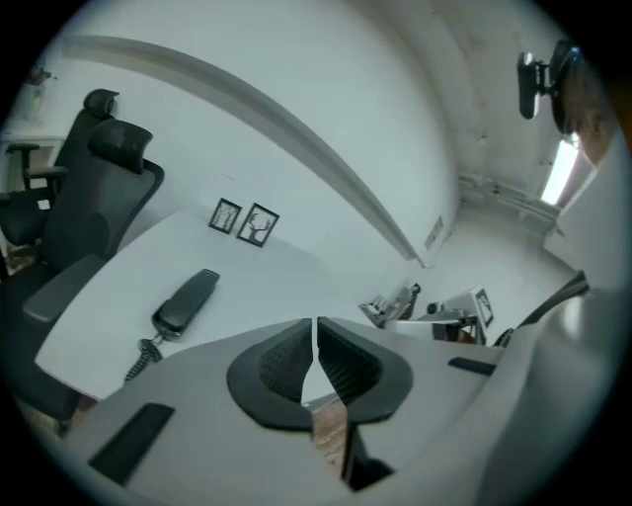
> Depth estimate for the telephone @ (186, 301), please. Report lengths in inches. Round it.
8 inches
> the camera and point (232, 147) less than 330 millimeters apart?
no
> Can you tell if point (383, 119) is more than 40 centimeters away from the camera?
yes
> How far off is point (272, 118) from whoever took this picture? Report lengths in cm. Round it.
74 centimeters
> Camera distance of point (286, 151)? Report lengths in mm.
876 millimeters
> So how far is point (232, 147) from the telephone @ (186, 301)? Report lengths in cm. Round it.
92 centimeters
